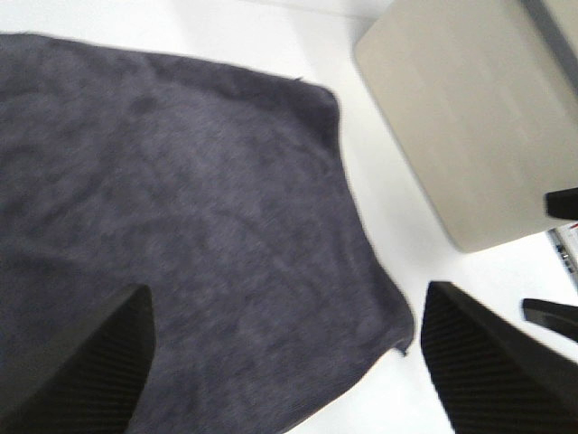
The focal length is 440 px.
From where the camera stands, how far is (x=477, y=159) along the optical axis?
0.502 meters

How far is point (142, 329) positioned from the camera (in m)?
0.110

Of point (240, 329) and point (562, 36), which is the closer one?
point (240, 329)

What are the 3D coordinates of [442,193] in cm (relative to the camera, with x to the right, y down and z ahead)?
(18.9, -0.5, 54.6)

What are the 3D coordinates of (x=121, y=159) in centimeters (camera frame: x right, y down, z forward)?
(-13.0, -2.9, 35.0)

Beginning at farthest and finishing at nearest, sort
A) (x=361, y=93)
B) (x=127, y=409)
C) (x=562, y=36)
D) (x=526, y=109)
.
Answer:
(x=361, y=93), (x=526, y=109), (x=562, y=36), (x=127, y=409)

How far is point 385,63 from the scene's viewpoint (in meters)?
0.563

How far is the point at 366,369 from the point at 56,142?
12.21 inches

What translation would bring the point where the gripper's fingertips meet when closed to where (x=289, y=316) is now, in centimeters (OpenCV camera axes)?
(0.2, 6.8, 25.5)

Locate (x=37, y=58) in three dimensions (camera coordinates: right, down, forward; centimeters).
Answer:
(-19.2, -10.7, 34.5)

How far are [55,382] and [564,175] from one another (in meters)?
0.483

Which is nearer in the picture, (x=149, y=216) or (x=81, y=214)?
(x=81, y=214)

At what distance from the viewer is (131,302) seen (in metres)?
0.103

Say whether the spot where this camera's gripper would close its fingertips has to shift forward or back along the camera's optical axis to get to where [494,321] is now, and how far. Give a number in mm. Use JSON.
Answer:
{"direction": "back", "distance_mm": 25}

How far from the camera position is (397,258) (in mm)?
483

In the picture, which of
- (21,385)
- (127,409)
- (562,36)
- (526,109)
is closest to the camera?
(21,385)

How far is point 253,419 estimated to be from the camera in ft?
1.040

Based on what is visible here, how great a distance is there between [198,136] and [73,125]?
0.102m

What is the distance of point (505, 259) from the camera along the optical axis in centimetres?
59.8

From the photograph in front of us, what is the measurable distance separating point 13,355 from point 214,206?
17.5 cm

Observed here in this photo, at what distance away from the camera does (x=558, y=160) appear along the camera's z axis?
0.442 meters

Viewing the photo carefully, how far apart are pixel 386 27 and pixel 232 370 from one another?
1.421 feet

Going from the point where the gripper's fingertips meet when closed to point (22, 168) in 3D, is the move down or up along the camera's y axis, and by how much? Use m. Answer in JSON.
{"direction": "up", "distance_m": 0.051}

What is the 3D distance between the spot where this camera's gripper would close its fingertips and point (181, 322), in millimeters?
221

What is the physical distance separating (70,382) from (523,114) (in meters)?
0.483

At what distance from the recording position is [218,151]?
40.7cm

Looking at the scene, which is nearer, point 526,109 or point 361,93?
point 526,109
